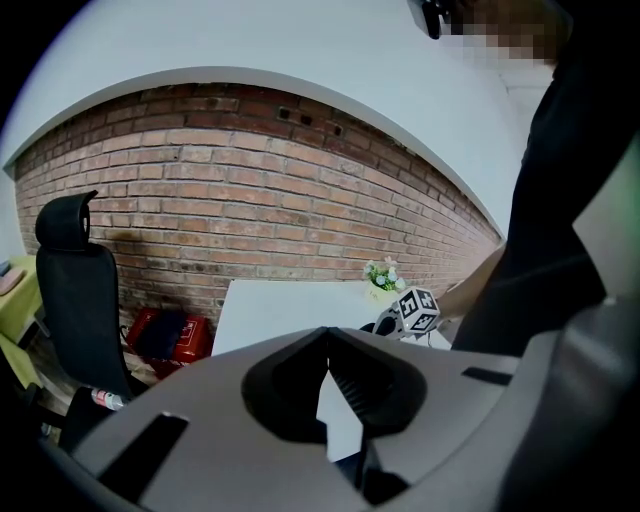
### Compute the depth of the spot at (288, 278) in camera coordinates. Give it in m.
Looks like 0.658 meters.

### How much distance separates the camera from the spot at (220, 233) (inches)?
Somewhere near 19.3 inches.

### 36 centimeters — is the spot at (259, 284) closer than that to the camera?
no

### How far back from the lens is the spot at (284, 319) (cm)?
It's roughly 46.0 centimeters from the lens.

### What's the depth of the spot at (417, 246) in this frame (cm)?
That's 84.9 centimeters.

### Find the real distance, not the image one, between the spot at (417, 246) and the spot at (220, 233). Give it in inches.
I'd say 40.6 inches.

